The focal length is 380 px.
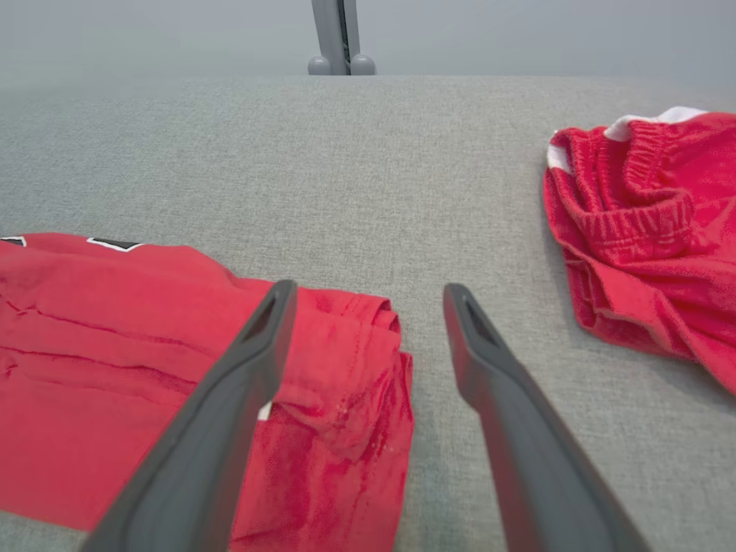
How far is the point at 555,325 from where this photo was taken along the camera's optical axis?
18.0 cm

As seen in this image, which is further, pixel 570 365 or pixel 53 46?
pixel 53 46

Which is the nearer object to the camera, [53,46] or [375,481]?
[375,481]

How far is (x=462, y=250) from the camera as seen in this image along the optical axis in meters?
0.207

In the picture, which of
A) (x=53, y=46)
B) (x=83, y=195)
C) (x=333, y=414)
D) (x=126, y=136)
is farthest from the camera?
(x=53, y=46)

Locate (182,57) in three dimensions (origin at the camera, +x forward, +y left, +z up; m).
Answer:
(0.635, 0.318, 0.374)

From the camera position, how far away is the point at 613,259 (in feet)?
0.517

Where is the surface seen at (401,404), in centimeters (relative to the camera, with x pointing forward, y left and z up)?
(14.8, -1.3, -5.1)

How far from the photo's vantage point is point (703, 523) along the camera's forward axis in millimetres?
135

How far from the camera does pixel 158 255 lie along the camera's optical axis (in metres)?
0.195

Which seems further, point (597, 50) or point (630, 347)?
point (597, 50)

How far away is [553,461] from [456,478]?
10.3cm

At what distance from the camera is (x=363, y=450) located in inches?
5.46

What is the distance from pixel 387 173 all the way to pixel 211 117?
0.544 feet

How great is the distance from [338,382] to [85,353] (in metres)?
0.122

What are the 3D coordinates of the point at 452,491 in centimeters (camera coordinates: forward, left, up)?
(14.8, -3.4, -8.6)

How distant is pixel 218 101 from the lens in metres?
0.328

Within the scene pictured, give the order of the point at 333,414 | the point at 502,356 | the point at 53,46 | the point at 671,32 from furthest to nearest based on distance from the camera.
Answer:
1. the point at 53,46
2. the point at 671,32
3. the point at 333,414
4. the point at 502,356

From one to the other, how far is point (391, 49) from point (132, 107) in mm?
410

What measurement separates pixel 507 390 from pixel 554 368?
114 millimetres

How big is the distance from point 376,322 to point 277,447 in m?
0.062

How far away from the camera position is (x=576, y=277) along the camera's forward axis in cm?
18.8

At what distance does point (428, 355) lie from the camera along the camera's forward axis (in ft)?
0.576
